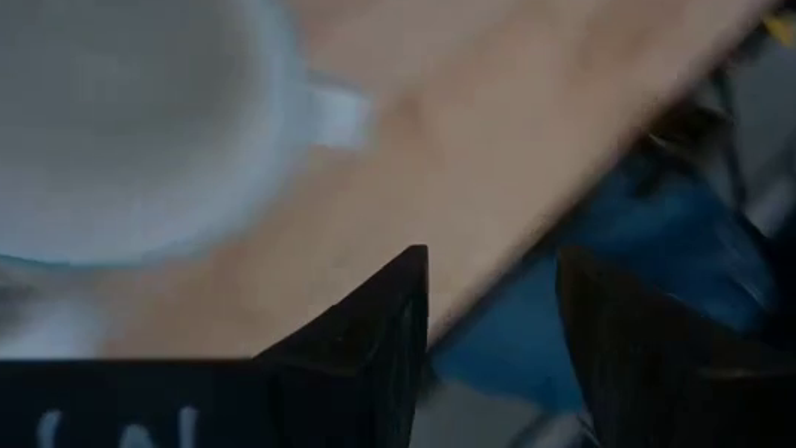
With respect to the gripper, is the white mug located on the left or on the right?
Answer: left
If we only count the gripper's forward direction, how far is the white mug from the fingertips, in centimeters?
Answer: 10.4
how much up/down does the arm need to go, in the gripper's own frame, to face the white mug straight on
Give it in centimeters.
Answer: 1.7 up
